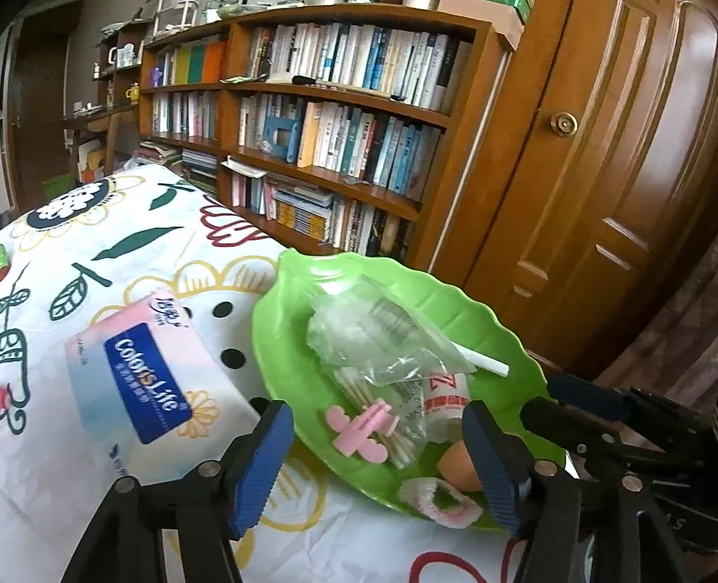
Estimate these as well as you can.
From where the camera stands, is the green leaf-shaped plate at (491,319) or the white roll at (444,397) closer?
white roll
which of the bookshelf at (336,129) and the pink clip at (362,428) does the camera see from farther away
bookshelf
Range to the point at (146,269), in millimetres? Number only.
258
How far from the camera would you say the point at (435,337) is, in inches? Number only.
8.2
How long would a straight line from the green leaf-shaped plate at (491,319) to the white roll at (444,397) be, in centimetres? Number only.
8.8
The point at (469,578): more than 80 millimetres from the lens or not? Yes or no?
Yes
